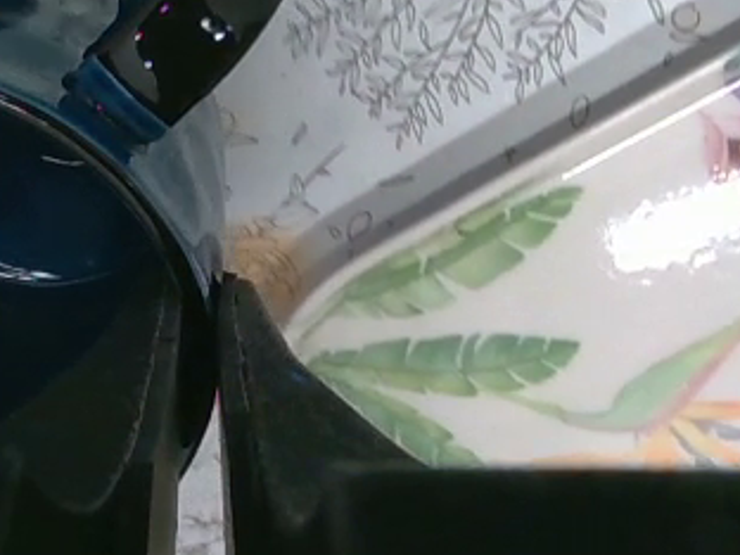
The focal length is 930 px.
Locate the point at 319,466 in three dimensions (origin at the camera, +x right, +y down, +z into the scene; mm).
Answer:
(-4, 15, 77)

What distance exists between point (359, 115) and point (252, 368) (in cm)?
13.7

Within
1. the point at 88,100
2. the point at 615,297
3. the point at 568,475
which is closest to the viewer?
the point at 568,475

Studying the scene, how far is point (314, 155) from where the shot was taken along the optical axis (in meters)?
0.234

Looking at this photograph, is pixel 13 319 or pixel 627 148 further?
pixel 627 148

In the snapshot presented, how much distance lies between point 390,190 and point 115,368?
145mm

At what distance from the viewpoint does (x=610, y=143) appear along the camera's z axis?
22.5cm

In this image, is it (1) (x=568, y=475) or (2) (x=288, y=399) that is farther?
(2) (x=288, y=399)

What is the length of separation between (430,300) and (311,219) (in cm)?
3.6

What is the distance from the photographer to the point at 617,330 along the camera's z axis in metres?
0.243

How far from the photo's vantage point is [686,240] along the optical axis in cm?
23.3

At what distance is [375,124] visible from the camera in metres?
0.230

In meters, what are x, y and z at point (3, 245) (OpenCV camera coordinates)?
(-0.078, -0.006, 0.190)

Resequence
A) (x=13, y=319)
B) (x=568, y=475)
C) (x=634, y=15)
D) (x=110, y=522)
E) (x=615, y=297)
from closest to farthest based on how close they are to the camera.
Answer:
(x=568, y=475), (x=110, y=522), (x=13, y=319), (x=634, y=15), (x=615, y=297)

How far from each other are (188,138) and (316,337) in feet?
0.388

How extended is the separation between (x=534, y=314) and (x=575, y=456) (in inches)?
1.64

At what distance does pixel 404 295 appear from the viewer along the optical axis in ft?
0.799

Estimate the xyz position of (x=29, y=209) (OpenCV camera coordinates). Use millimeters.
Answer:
(-72, -14, 190)

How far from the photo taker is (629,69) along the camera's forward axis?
0.222m

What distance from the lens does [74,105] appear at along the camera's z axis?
0.376 ft

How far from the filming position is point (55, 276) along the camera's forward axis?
7.62 inches

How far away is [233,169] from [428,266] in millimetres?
55

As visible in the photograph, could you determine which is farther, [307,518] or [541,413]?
[541,413]
